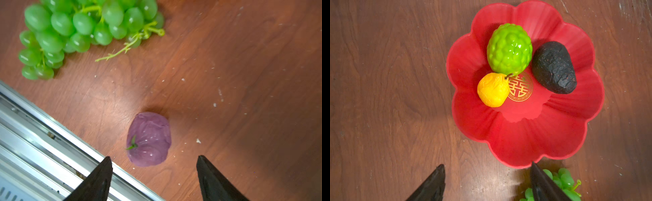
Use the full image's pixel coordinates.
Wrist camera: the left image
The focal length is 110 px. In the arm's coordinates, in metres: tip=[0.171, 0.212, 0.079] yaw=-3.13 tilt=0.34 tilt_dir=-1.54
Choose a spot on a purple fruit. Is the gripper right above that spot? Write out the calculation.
Purple fruit: pixel (148, 139)
Where the gripper would land: (153, 147)
Error right in the picture ≈ -0.005 m
Error up in the picture ≈ 0.007 m
Picture right, in the arm's axes = (cos(yaw), sin(yaw)) = (cos(-3.13), sin(-3.13)) = (-1.000, -0.012)
Picture up, in the arm's axes = (-sin(yaw), cos(yaw)) = (0.012, -1.000)
Move = error right · picture right + error up · picture up = -0.005 · (-1.000, -0.012) + 0.007 · (0.012, -1.000) = (0.005, -0.007) m
New position = tip + move = (0.171, 0.212) + (0.005, -0.007) = (0.176, 0.205) m
Length of the move = √(0.005² + (-0.007)²) = 0.009 m
Lined up (within 0.02 m)? 0.009 < 0.02, so yes
